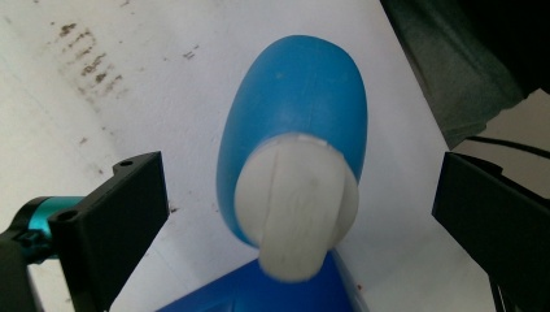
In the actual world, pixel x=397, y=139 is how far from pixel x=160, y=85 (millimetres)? approx 227mm
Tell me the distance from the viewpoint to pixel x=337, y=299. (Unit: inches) It's about 7.3in away.
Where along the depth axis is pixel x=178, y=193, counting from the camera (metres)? Estimated at 0.273m.
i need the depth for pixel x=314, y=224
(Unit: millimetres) Its depth is about 66mm.
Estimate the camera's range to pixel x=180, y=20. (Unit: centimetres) Approximately 24.1cm.
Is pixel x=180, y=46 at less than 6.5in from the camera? no
